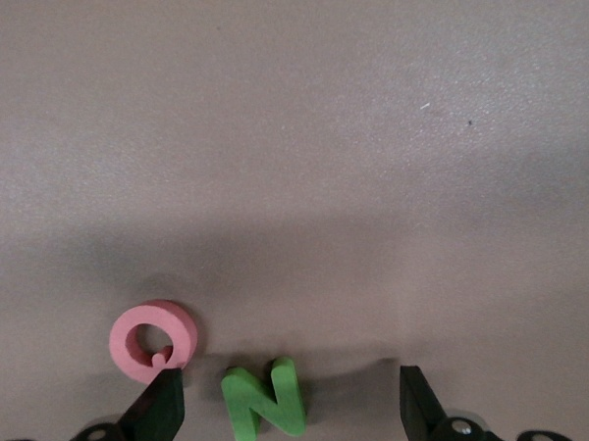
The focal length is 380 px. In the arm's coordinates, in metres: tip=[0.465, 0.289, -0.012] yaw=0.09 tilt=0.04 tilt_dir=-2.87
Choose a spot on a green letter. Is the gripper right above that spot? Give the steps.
Green letter: pixel (249, 399)
Where the gripper would land: (291, 374)
Gap right in the picture ~ -0.015 m
Gap up in the picture ~ -0.003 m
Picture right, in the arm's axes = (cos(yaw), sin(yaw)) = (cos(0.09), sin(0.09)) = (0.996, 0.090)
Picture up, in the arm's axes = (-sin(yaw), cos(yaw)) = (-0.090, 0.996)
Move = gap right * picture right + gap up * picture up = -0.015 * (0.996, 0.090) + (-0.003) * (-0.090, 0.996) = (-0.015, -0.004) m
New position = tip + move = (0.465, 0.289) + (-0.015, -0.004) = (0.450, 0.285) m
Distance to move = sqrt((-0.015)**2 + (-0.004)**2) = 0.016 m
Lined up (within 0.02 m)? 0.016 < 0.02, so yes
